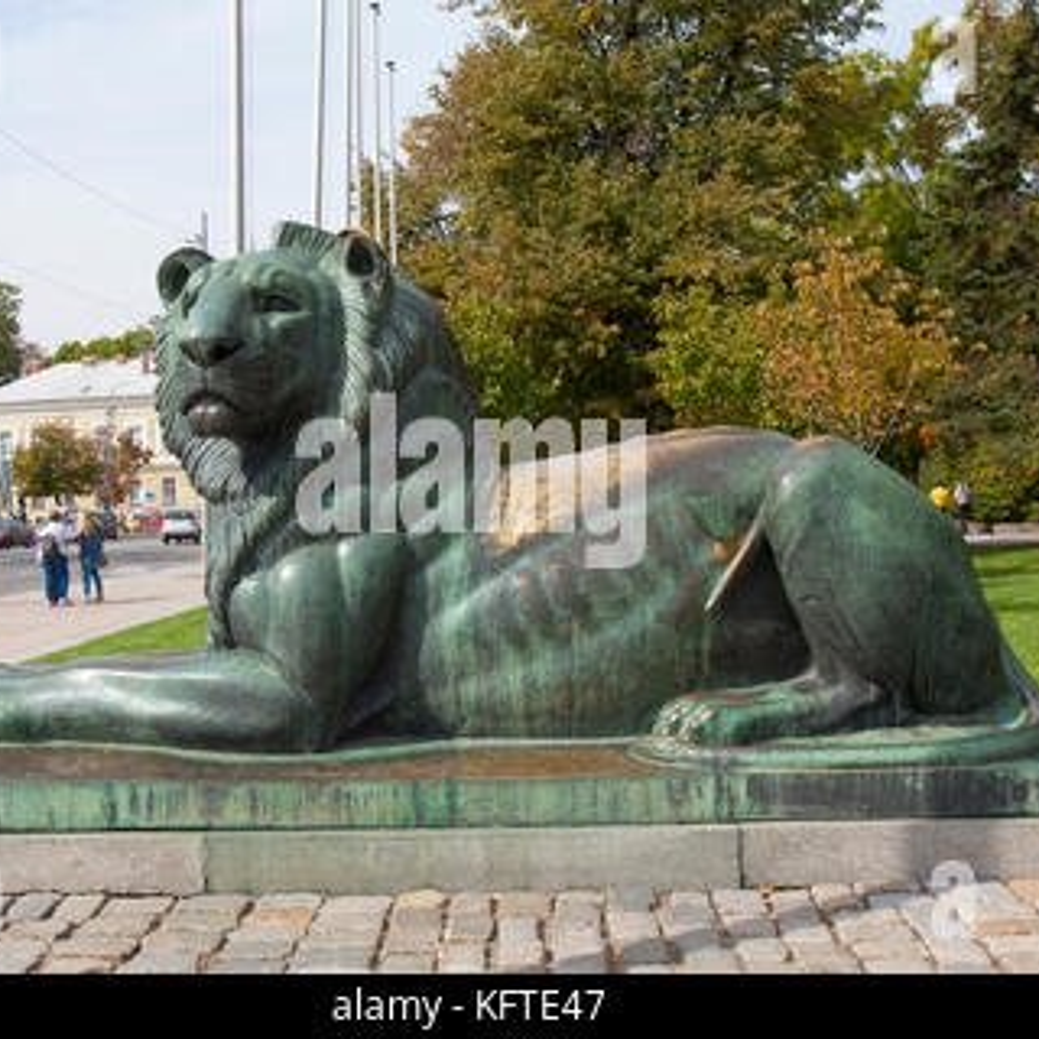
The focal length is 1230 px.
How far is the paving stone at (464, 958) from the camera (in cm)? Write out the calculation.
Edges: (437, 958), (486, 958)
Real size ≈ 13.6 cm
Size in the image = 486 - 437 = 49 px
Depth = focal length · real size / size in the image = 1230 · 13.6 / 49 = 341.4 cm
